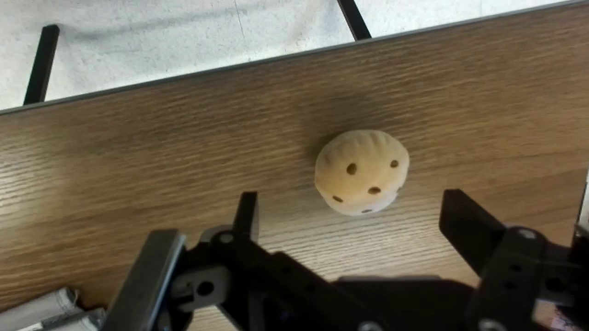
| the round pale-tan cookie at x=361, y=172 width (real) | 4.9 centimetres |
